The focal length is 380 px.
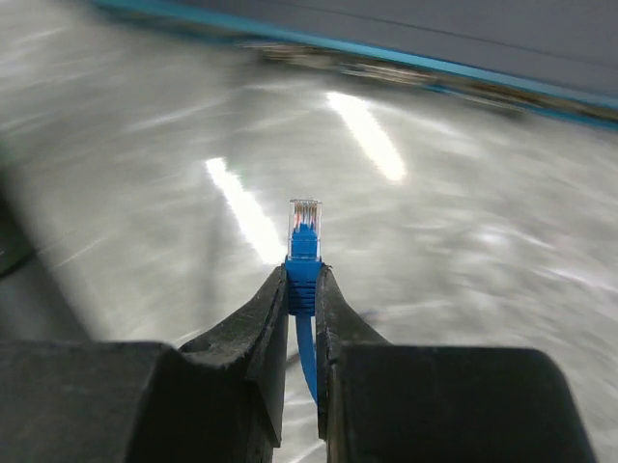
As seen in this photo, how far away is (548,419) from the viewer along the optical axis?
0.030 m

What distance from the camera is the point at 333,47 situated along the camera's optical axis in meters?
0.230

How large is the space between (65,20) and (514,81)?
34.1 cm

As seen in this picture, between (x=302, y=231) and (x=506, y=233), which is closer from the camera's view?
(x=302, y=231)

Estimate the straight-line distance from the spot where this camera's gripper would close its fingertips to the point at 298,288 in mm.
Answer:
18

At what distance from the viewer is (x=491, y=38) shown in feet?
0.701

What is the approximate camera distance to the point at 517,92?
222 millimetres

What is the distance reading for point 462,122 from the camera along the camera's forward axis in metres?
0.258

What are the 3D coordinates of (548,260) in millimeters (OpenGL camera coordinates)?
(154, -21, -249)

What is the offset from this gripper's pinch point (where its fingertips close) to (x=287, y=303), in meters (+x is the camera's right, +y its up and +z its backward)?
(-0.003, -0.002, 0.046)

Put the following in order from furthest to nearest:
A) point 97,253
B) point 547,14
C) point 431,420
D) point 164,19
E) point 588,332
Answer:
1. point 97,253
2. point 164,19
3. point 588,332
4. point 547,14
5. point 431,420

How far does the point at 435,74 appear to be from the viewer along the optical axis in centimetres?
22.4

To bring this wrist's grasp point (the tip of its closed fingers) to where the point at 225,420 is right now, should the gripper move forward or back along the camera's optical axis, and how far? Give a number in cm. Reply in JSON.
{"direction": "back", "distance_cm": 9.7}

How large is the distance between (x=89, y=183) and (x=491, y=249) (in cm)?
30.9

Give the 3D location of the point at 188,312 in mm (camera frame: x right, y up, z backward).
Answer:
(-97, -63, -289)

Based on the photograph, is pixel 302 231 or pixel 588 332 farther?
pixel 588 332

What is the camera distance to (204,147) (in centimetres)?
28.7

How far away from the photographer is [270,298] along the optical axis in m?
0.106

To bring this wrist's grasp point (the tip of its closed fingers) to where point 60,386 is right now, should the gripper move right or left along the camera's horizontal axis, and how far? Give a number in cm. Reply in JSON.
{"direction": "left", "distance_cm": 1.6}

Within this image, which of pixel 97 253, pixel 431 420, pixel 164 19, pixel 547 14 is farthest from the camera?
pixel 97 253

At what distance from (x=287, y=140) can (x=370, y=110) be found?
63 millimetres

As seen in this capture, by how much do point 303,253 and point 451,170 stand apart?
164 millimetres

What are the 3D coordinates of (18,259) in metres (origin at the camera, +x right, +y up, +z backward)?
(-0.244, -0.025, -0.308)

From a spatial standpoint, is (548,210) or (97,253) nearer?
(548,210)

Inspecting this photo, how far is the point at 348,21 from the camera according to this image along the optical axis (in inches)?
8.92

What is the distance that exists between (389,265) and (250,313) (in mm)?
183

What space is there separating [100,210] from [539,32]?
0.325 m
